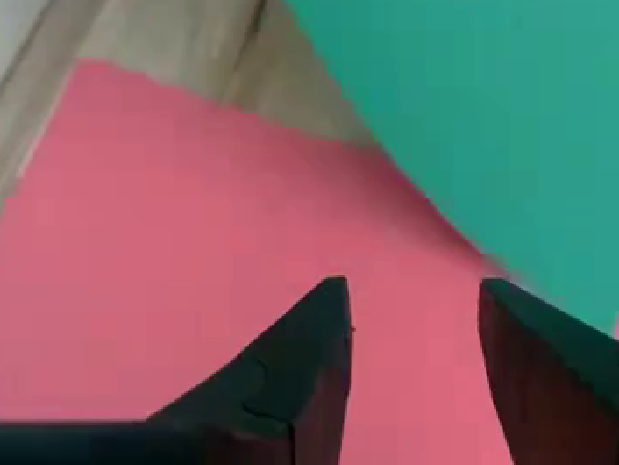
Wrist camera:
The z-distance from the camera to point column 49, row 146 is 20 cm.
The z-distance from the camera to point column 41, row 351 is 18 cm.
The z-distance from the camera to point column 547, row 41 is 22 cm.
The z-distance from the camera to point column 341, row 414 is 9 cm.
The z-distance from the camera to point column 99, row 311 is 19 cm.
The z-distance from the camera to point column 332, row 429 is 8 cm.
